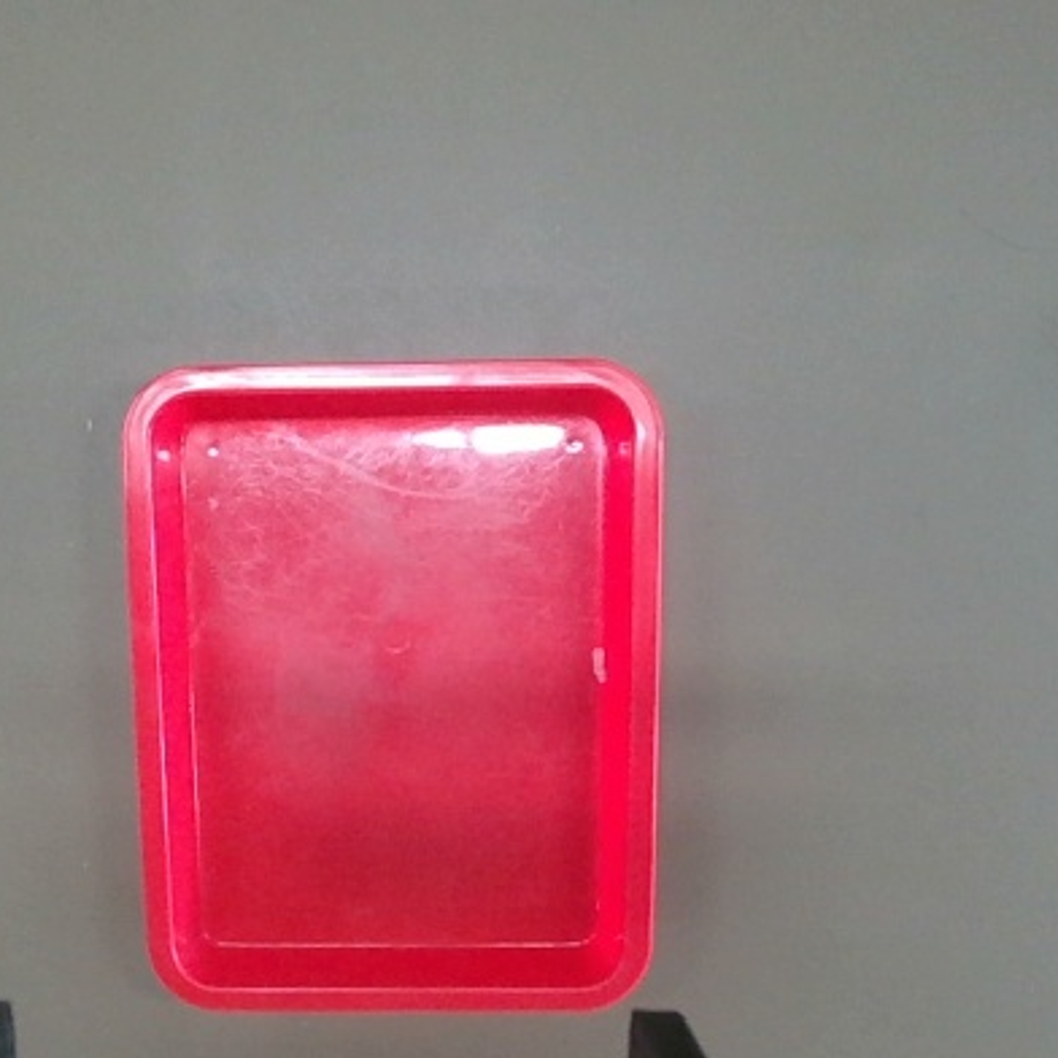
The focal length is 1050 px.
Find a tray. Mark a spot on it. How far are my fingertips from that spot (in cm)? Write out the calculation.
Where the fingertips would meet: pixel (332, 1032), depth ≈ 16.4 cm
Tray: pixel (398, 560), depth ≈ 54.3 cm
Ahead = object depth − fingertip depth = 54.3 − 16.4 = 37.9 cm
Right of the fingertips ≈ 0.9 cm
Down from the fingertips ≈ -10.7 cm
Total distance = √(ahead² + right² + down²) = √(37.9² + 0.9² + (-10.7)²) = 39.4 cm
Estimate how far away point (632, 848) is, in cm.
53.8
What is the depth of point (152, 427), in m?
0.511
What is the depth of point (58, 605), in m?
0.555
